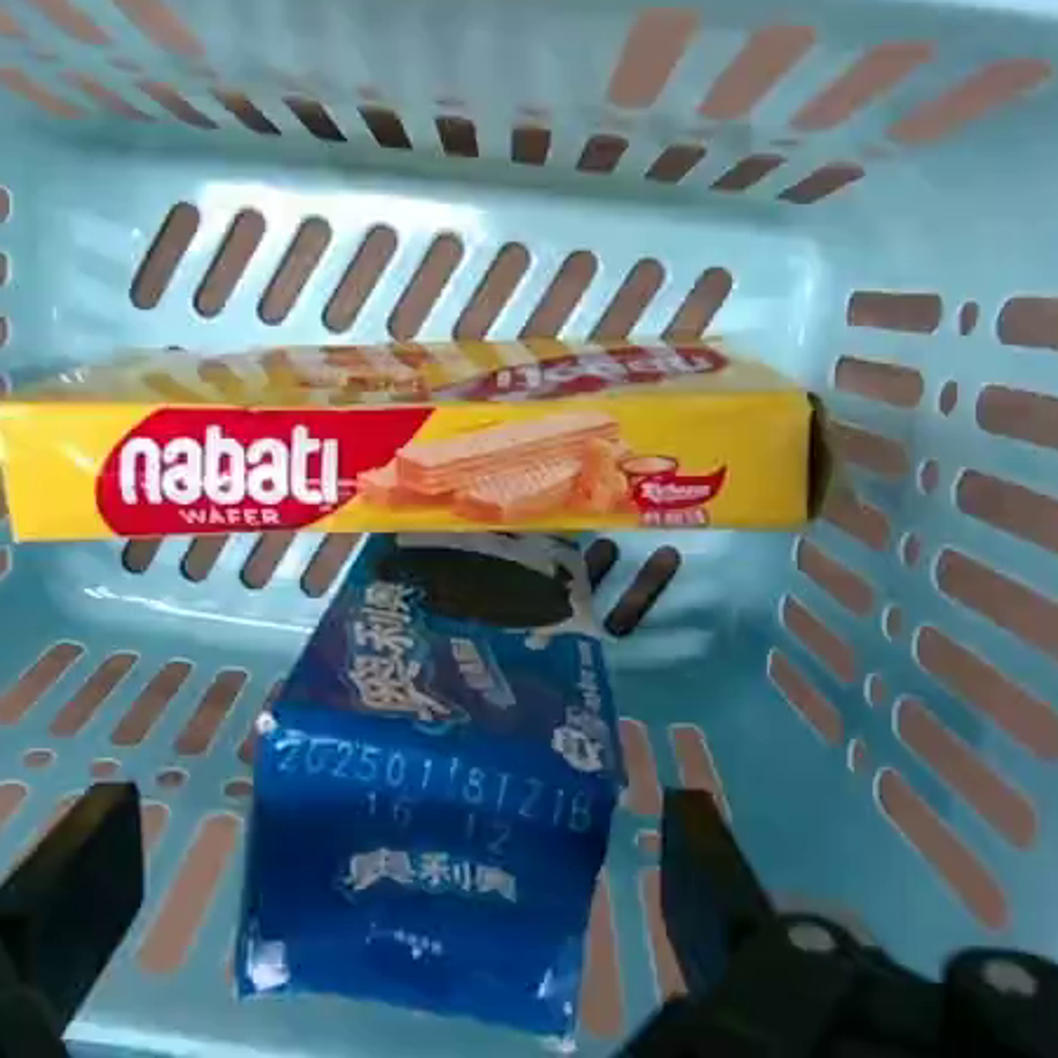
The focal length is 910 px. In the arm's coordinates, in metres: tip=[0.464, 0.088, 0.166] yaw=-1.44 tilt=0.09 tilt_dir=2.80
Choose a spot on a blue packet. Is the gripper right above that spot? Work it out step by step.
Blue packet: pixel (432, 838)
Spot straight below the gripper: (406, 803)
Gap right in the image ~ 0.005 m
Gap up in the image ~ -0.002 m
Image right, in the arm's axes = (cos(yaw), sin(yaw)) = (cos(-1.44), sin(-1.44)) = (0.130, -0.991)
Image up, in the arm's axes = (-sin(yaw), cos(yaw)) = (0.991, 0.130)
Move = gap right * image right + gap up * image up = 0.005 * (0.130, -0.991) + (-0.002) * (0.991, 0.130) = (-0.001, -0.005) m
Target = tip + move = (0.464, 0.088) + (-0.001, -0.005) = (0.463, 0.083) m
Length of the move = sqrt((-0.001)**2 + (-0.005)**2) = 0.005 m
Lined up (within 0.02 m)? 0.005 < 0.02, so yes
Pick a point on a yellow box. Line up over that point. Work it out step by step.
Yellow box: pixel (404, 468)
Spot straight below the gripper: (406, 803)
Gap right in the image ~ -0.007 m
Gap up in the image ~ 0.047 m
Image right, in the arm's axes = (cos(yaw), sin(yaw)) = (cos(-1.44), sin(-1.44)) = (0.130, -0.991)
Image up, in the arm's axes = (-sin(yaw), cos(yaw)) = (0.991, 0.130)
Move = gap right * image right + gap up * image up = -0.007 * (0.130, -0.991) + 0.047 * (0.991, 0.130) = (0.046, 0.013) m
Target = tip + move = (0.464, 0.088) + (0.046, 0.013) = (0.510, 0.101) m
Length of the move = sqrt(0.046**2 + 0.013**2) = 0.048 m
Lined up to begin with (within 0.02 m)? 0.048 >= 0.02, so no
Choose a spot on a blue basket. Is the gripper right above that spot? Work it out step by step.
Blue basket: pixel (967, 517)
Spot straight below the gripper: (406, 803)
Gap right in the image ~ 0.121 m
Gap up in the image ~ 0.038 m
Image right, in the arm's axes = (cos(yaw), sin(yaw)) = (cos(-1.44), sin(-1.44)) = (0.130, -0.991)
Image up, in the arm's axes = (-sin(yaw), cos(yaw)) = (0.991, 0.130)
Move = gap right * image right + gap up * image up = 0.121 * (0.130, -0.991) + 0.038 * (0.991, 0.130) = (0.053, -0.115) m
Target = tip + move = (0.464, 0.088) + (0.053, -0.115) = (0.517, -0.027) m
Length of the move = sqrt(0.053**2 + (-0.115)**2) = 0.127 m
Lined up (within 0.02 m)? 0.127 >= 0.02, so no
